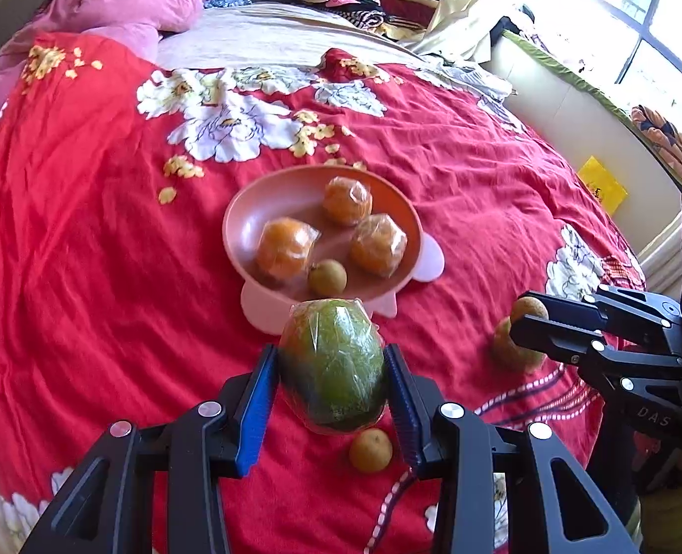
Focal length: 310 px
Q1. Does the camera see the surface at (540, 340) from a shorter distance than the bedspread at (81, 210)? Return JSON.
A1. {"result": true}

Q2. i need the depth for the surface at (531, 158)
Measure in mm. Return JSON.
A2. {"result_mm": 407}

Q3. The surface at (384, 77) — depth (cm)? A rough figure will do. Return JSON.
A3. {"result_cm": 42}

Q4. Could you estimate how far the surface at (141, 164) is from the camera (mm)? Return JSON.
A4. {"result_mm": 238}

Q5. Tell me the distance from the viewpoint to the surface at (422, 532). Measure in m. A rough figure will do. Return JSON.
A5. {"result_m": 0.13}

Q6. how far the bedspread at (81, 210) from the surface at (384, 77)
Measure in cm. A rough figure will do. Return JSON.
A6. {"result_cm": 47}

